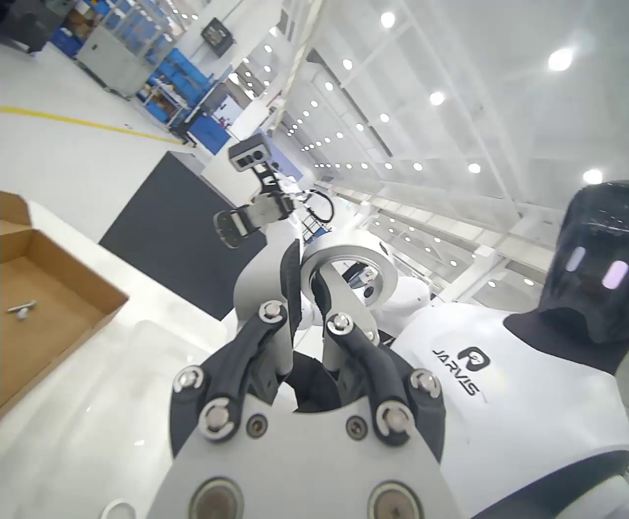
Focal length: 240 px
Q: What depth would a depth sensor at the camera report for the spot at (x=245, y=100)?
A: Around 639 cm.
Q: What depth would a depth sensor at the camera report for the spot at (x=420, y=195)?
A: Around 649 cm.
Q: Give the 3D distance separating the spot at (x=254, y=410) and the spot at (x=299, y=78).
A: Around 817 cm.
